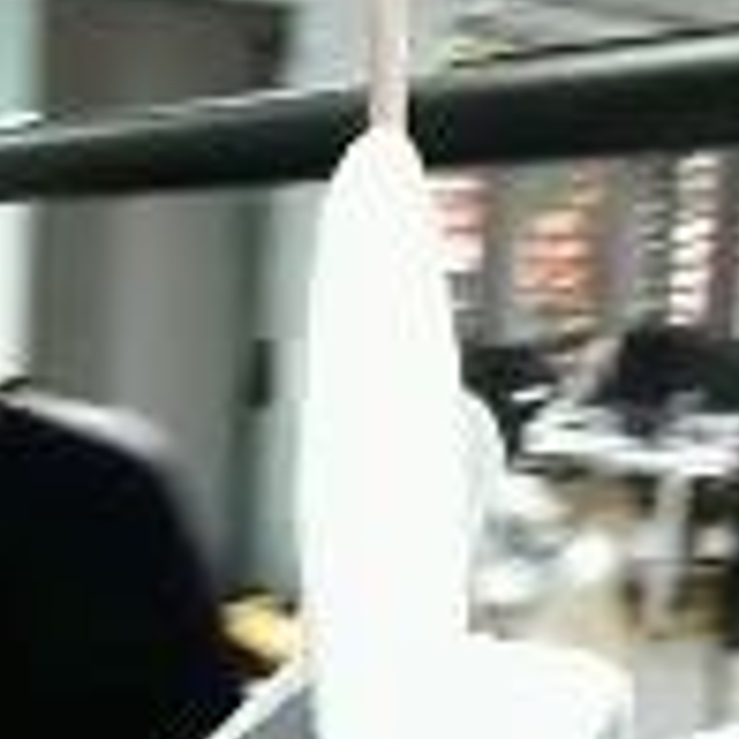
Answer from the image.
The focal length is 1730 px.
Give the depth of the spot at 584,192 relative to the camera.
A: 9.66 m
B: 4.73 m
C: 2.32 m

B

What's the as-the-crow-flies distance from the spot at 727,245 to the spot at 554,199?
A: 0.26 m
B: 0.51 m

B

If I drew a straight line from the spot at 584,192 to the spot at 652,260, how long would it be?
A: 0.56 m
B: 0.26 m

B

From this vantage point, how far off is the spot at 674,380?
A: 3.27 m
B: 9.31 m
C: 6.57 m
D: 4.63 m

D

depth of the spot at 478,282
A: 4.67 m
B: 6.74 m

A

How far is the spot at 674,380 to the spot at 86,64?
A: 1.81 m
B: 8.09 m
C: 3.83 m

A

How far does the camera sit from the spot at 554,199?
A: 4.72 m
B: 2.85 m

A

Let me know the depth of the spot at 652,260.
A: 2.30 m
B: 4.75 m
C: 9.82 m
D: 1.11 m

B

